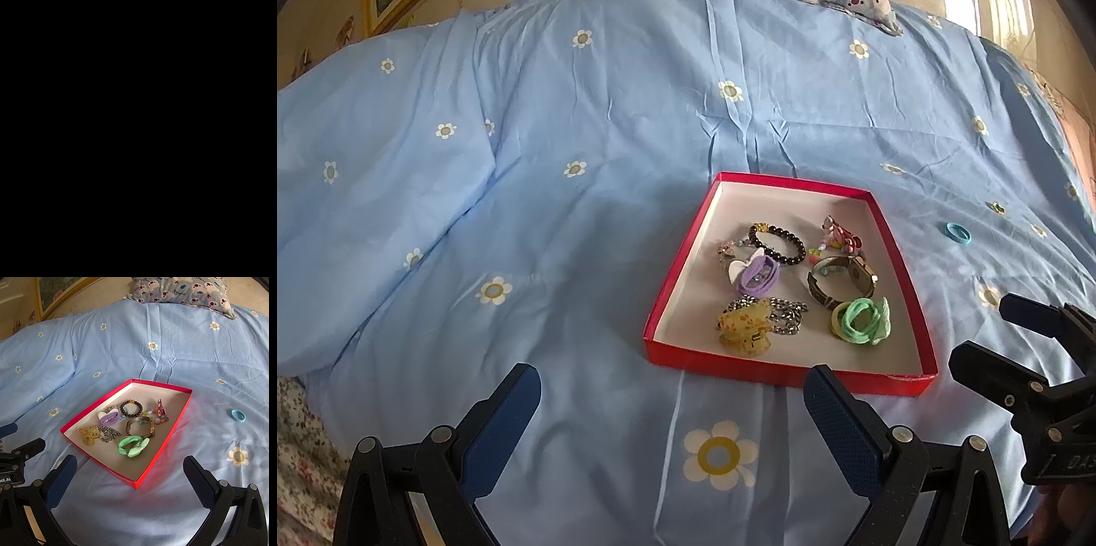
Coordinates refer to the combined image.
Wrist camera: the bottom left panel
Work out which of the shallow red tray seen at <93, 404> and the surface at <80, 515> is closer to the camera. The surface at <80, 515>.
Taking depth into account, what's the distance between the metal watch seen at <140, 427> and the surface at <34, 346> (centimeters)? ~88 cm.
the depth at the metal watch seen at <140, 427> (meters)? ~0.26 m.
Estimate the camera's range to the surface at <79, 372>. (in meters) ~0.73 m.
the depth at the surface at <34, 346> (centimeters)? ~58 cm.
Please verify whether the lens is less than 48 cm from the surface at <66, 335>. No.
